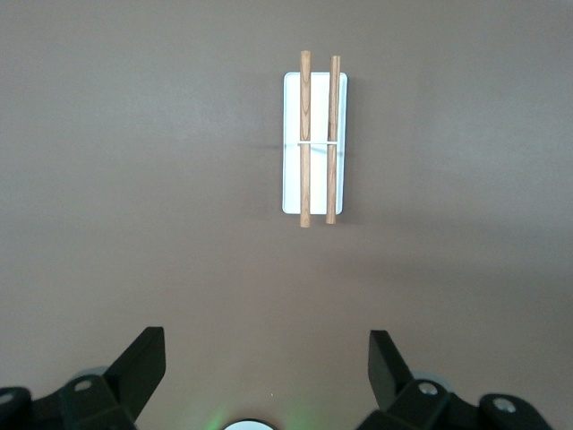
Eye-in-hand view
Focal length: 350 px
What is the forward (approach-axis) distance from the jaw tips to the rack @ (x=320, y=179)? about 43.4 cm
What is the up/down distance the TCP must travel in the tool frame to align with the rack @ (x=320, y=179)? up: 9.1 cm
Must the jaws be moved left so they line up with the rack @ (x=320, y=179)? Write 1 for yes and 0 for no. 0
